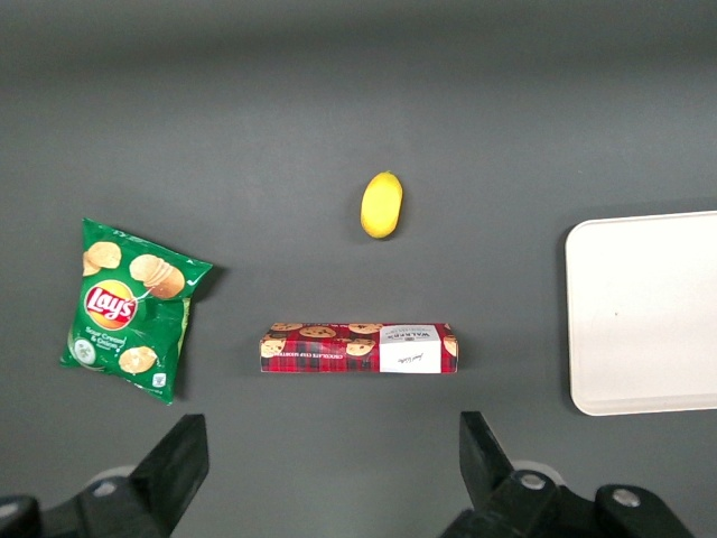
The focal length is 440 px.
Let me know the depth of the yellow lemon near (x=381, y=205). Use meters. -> 0.534 m, roughly.
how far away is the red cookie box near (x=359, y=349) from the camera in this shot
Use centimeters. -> Roughly 50.8 cm.
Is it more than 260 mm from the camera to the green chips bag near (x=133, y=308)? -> Yes
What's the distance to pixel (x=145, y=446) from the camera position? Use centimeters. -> Somewhere near 61.8 cm.
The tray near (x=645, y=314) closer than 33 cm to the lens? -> No
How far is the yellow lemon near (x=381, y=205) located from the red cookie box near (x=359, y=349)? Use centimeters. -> Straight line: 17.6 cm.
